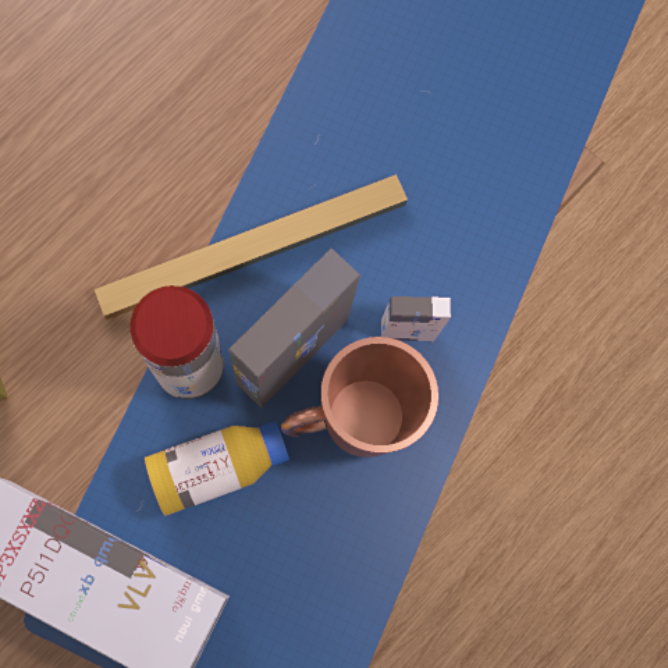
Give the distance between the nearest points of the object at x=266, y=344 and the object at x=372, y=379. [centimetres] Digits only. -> 2.3
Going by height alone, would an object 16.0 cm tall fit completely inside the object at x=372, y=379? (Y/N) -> N.
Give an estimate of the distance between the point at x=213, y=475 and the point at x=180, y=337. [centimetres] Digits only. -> 12.1
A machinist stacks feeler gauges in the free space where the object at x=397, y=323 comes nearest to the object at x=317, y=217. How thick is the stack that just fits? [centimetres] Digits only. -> 8.0
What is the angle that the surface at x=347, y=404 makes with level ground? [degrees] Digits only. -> 0
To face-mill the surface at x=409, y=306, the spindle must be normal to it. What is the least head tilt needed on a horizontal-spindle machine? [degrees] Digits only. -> 90
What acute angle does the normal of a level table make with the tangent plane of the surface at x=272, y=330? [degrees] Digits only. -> 90
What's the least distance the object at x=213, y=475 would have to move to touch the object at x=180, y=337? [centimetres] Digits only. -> 3.1
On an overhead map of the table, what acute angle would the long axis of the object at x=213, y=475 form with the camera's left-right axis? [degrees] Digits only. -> 21
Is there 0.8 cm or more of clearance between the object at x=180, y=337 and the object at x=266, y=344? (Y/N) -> Y.
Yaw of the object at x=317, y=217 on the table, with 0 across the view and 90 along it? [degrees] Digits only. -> 23
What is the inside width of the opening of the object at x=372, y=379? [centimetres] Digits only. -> 6.8
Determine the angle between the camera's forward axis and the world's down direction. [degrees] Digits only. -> 14
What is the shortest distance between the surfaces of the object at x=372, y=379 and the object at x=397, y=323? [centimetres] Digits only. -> 2.4
